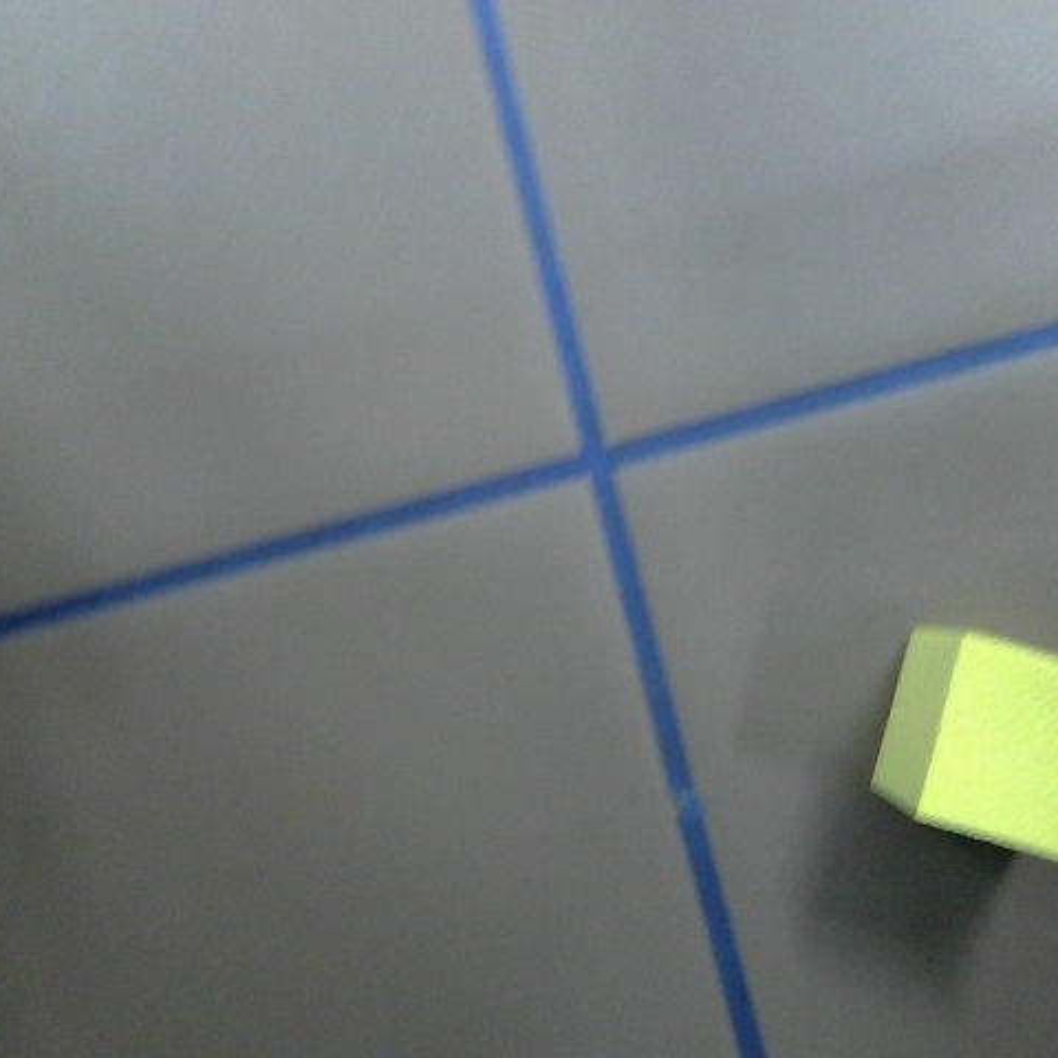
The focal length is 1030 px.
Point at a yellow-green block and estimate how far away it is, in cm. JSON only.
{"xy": [1010, 737], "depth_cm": 32.2}
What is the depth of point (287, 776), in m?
0.396
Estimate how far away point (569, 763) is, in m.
0.388
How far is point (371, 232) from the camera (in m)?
0.404
